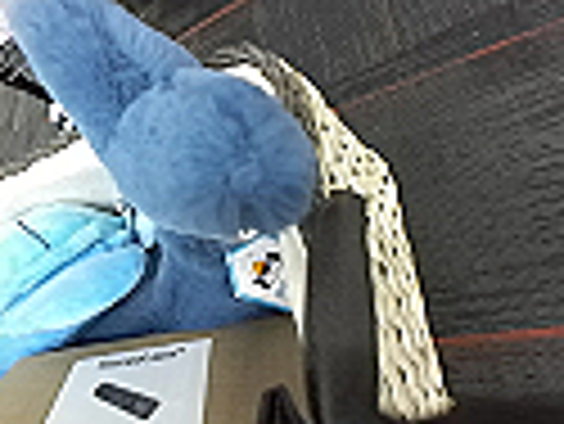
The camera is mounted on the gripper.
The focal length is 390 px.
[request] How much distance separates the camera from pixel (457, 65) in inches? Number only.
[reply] 20.0
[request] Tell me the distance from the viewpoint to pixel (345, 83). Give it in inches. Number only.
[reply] 22.7
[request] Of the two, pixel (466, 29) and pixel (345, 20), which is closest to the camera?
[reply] pixel (466, 29)
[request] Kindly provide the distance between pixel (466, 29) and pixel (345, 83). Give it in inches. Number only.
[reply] 6.2
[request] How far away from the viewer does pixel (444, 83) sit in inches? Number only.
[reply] 20.2
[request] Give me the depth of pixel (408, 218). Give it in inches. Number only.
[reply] 19.6
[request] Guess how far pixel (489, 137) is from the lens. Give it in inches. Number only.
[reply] 18.8
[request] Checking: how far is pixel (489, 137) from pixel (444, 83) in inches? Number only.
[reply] 3.5
